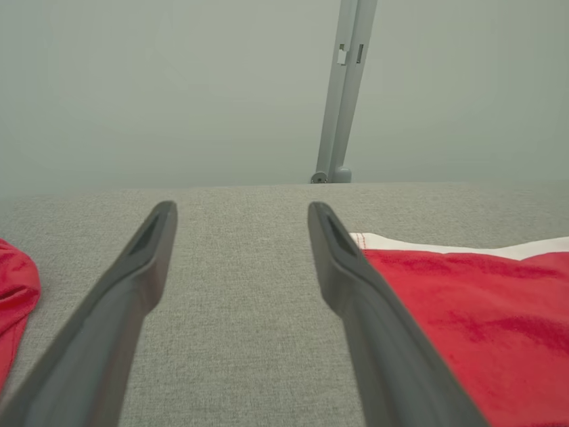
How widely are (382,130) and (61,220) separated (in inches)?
25.34

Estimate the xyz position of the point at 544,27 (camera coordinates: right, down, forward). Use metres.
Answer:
(0.507, -0.365, 0.688)

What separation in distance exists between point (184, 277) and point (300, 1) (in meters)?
0.525

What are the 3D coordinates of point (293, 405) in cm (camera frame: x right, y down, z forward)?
(0.5, 10.8, 19.3)

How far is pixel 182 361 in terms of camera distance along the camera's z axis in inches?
7.98

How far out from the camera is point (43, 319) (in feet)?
0.698

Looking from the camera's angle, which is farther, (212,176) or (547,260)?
(212,176)

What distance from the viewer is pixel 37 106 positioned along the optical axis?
546mm

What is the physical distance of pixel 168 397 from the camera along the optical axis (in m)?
0.185

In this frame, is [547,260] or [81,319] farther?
[547,260]

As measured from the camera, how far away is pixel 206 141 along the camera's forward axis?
65.8 cm

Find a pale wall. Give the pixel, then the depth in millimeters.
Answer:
[70,63], 522 millimeters

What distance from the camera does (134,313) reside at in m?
0.070

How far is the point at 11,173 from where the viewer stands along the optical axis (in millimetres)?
601

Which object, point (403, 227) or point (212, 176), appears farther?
point (212, 176)

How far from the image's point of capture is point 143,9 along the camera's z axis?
0.507 meters

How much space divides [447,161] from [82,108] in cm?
79.9

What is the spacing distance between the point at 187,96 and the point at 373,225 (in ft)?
1.430
